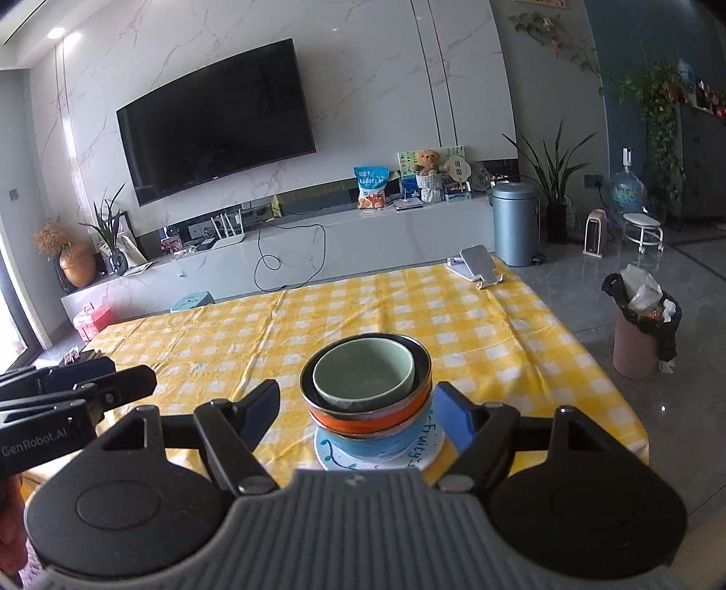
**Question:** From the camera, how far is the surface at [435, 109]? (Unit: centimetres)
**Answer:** Looks like 165.0 centimetres.

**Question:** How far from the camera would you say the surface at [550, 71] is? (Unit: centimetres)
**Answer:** 147.4 centimetres, roughly.

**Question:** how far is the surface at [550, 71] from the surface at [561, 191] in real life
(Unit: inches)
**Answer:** Around 31.8 inches.

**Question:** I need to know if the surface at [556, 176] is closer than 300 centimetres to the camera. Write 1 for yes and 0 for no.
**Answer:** 1

